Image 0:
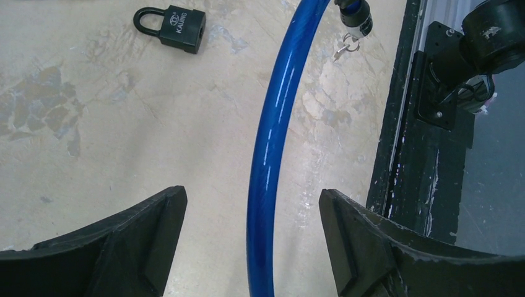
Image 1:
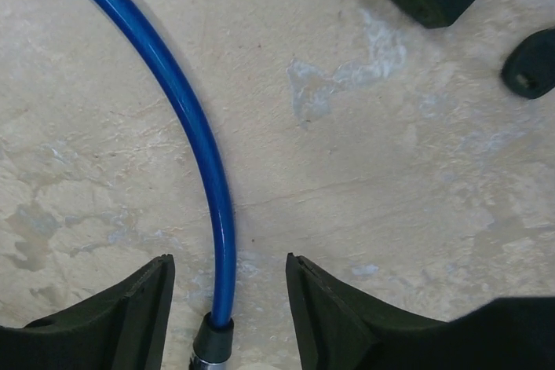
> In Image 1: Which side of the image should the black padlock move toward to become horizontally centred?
left
